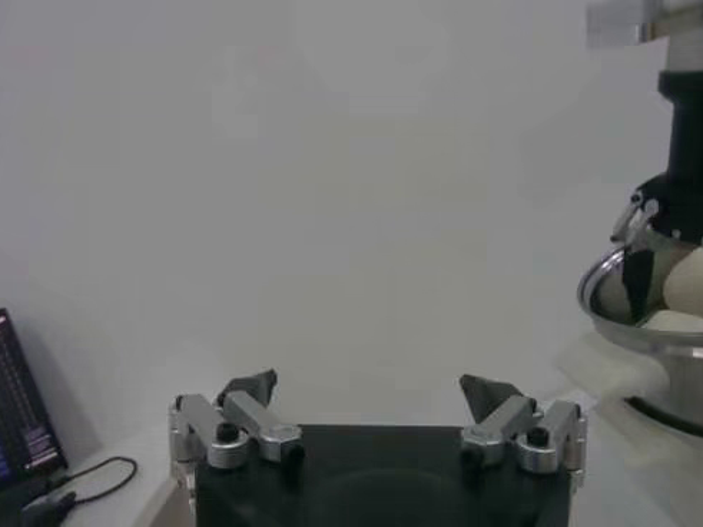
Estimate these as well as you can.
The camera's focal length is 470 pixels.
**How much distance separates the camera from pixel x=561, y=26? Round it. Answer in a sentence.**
In camera coordinates, pixel x=561, y=26 has a depth of 24 inches.

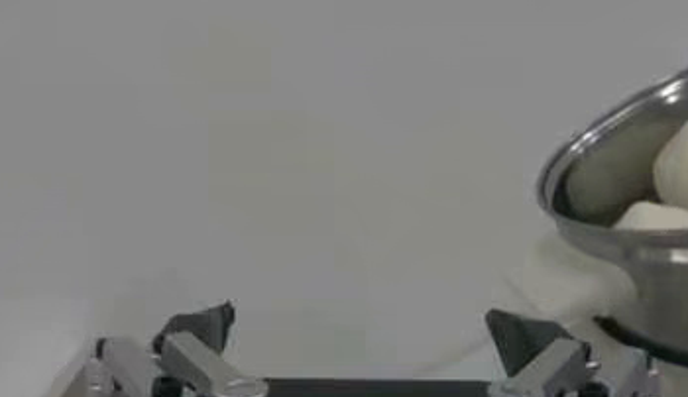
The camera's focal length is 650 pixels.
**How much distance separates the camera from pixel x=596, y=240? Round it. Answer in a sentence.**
In camera coordinates, pixel x=596, y=240 has a depth of 13 inches.

